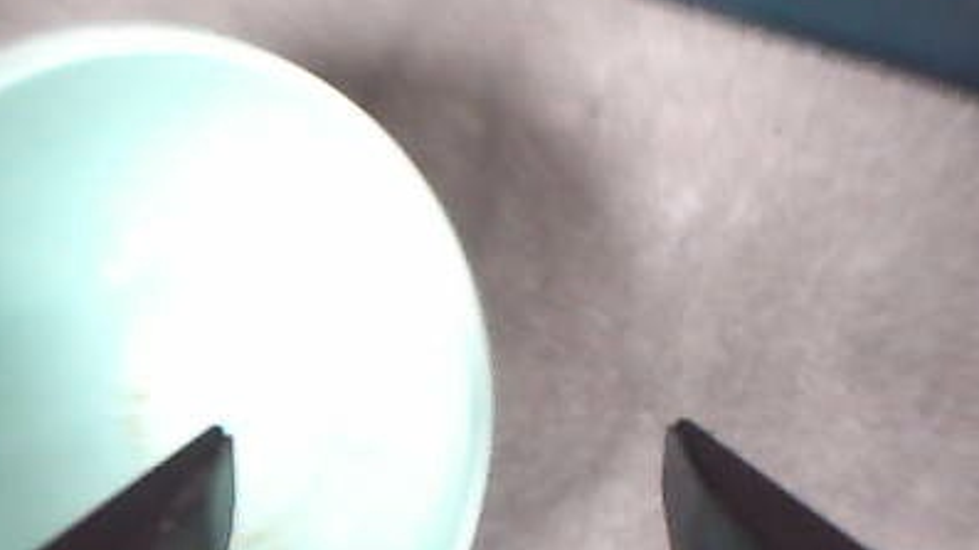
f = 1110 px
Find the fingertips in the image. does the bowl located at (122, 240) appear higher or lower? higher
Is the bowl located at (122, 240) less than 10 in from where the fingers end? yes
